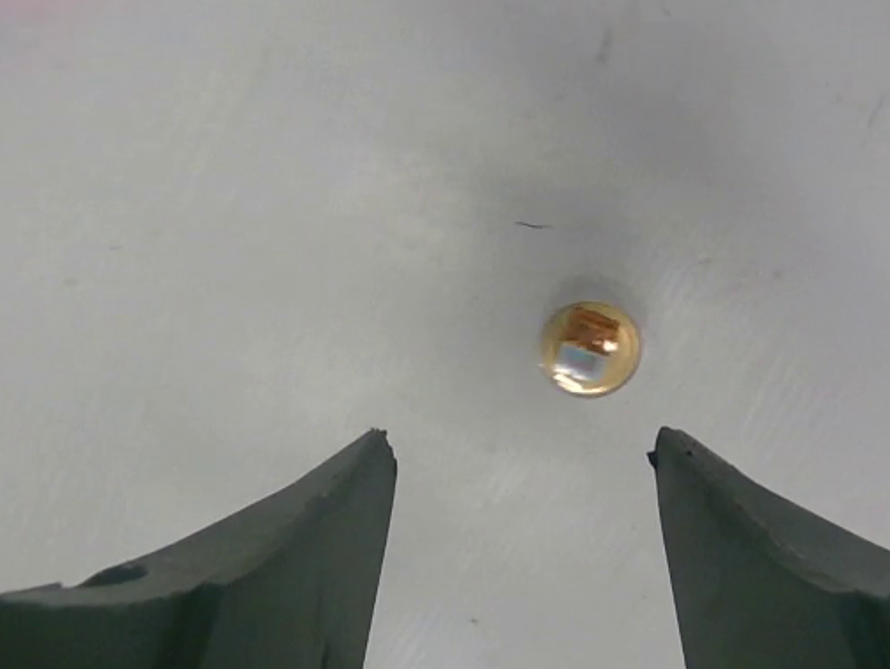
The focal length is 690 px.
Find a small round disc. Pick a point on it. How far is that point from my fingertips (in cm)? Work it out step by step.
Where the fingertips would meet: pixel (524, 447), depth ≈ 14.9 cm
Small round disc: pixel (589, 343), depth ≈ 25.5 cm
Ahead = object depth − fingertip depth = 25.5 − 14.9 = 10.6 cm
Right of the fingertips ≈ 2.3 cm
Down from the fingertips ≈ -2.6 cm
Distance = √(ahead² + right² + down²) = √(10.6² + 2.3² + (-2.6)²) = 11.2 cm
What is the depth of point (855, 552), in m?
0.083
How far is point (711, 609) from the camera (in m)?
0.106
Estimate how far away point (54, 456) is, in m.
0.285
